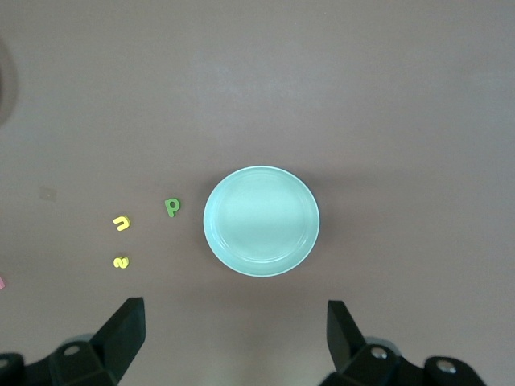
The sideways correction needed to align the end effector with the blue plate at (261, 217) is 1.9 centimeters to the right.
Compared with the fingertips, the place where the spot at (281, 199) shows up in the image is higher.
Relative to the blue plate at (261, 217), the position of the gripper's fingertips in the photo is lower.
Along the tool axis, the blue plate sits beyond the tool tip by 38.6 centimeters.
